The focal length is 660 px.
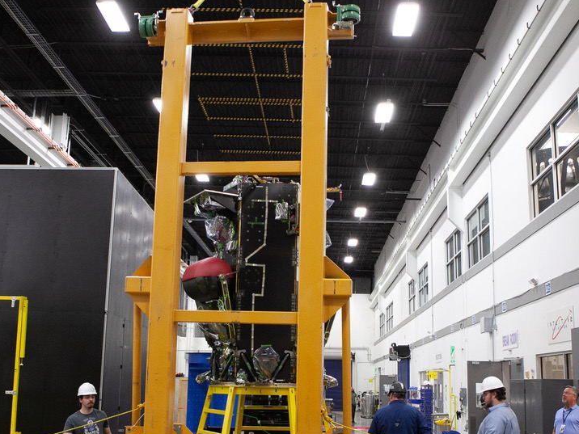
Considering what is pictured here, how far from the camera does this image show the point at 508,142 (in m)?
13.0

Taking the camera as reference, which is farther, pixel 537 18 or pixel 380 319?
pixel 380 319

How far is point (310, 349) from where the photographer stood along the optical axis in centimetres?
427

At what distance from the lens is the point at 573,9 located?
367 inches

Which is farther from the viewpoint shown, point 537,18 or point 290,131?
point 290,131

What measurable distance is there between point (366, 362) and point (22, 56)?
30784mm

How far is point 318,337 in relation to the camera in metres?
4.23

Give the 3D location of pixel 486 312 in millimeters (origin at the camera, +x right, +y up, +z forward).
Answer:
(4242, -2061, 14040)

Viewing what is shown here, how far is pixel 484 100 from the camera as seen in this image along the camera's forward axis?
13386 mm

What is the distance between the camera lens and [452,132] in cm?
1719

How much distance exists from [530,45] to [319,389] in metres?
8.49

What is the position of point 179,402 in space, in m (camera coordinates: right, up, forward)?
(-0.81, -1.38, 4.82)

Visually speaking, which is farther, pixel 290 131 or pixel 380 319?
pixel 380 319

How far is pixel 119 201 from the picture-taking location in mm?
10300

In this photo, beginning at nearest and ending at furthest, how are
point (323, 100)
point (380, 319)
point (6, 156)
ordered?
point (323, 100) < point (6, 156) < point (380, 319)

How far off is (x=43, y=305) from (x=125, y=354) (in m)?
1.63

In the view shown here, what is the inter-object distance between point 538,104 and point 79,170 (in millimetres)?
7756

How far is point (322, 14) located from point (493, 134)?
9663 mm

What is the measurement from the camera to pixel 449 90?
16619 millimetres

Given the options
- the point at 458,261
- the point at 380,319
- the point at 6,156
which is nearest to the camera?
the point at 458,261

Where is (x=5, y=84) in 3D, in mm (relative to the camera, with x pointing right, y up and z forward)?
(-6703, 3118, 15641)

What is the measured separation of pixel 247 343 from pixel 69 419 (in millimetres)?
2109

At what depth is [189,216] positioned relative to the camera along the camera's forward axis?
78.5 ft
